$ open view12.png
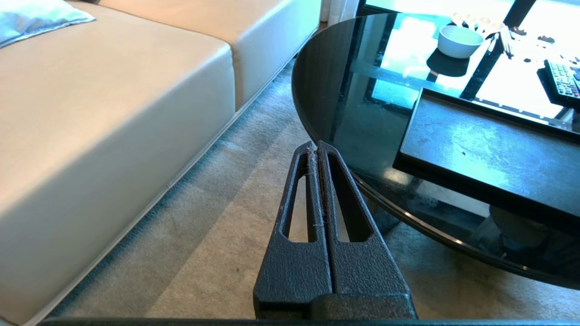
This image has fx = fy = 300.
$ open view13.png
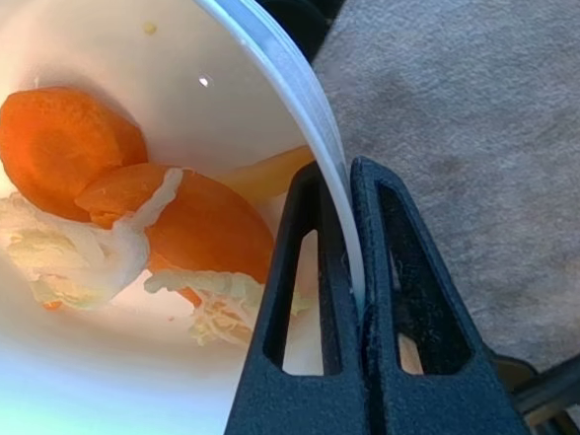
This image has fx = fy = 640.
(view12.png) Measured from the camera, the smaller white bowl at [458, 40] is 85.3 centimetres away.
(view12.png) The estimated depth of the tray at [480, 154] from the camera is 55.2 centimetres.
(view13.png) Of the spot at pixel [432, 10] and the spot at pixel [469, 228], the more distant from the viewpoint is the spot at pixel [469, 228].
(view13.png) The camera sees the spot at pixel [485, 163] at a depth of 78.0 centimetres.
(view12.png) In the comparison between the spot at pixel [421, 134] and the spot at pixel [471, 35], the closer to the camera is the spot at pixel [421, 134].
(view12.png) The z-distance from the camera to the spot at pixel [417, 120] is 60.9 centimetres.
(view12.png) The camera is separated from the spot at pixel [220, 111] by 98.1 centimetres.
